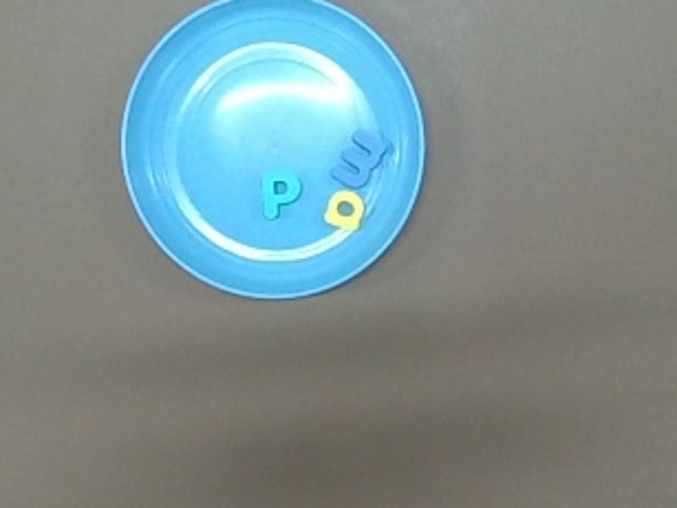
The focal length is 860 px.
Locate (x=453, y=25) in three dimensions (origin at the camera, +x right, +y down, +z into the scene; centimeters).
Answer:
(7.5, -15.0, 56.8)

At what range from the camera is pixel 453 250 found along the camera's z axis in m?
0.59

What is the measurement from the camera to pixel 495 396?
23.54 inches

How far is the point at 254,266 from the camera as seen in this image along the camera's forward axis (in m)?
0.58

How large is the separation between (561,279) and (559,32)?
0.540 ft

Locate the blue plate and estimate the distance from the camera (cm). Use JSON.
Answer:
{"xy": [223, 109], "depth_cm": 57.4}

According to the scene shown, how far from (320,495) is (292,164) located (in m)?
0.24

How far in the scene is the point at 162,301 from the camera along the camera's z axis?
23.40 inches

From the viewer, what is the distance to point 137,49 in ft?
1.88

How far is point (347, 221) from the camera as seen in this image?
577mm

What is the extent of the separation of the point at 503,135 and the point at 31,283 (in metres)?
0.34

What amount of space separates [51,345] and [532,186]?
35.2 centimetres

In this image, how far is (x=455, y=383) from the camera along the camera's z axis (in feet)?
1.96

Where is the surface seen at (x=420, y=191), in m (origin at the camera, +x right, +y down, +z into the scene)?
(0.055, -0.042, 0.581)

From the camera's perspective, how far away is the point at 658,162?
57.7 cm
